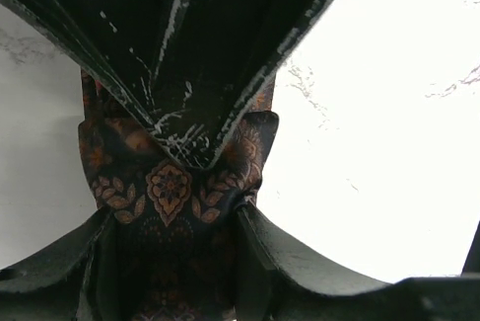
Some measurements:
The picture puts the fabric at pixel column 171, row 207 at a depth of 11.3 cm.
